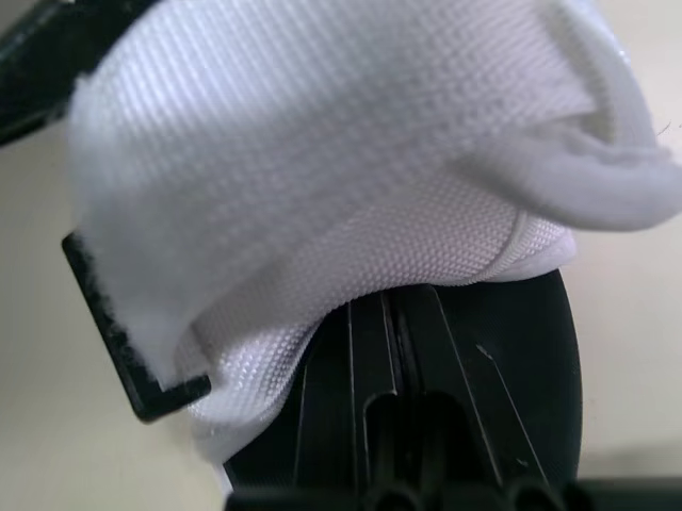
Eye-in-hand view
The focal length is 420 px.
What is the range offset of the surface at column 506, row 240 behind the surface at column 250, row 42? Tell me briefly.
I'd say 0.9in.
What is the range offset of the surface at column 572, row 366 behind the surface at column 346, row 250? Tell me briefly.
I'd say 1.2in.
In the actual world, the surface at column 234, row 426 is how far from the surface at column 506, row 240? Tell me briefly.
Just about 2.4in.
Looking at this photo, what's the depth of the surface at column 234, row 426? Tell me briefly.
It's 2.9in away.
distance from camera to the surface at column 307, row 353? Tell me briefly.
Roughly 2.8in from the viewpoint.
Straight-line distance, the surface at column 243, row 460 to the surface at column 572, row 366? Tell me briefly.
Best guess: 3.0in.
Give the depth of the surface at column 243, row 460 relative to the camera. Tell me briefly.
The camera is 2.9in from the surface at column 243, row 460.
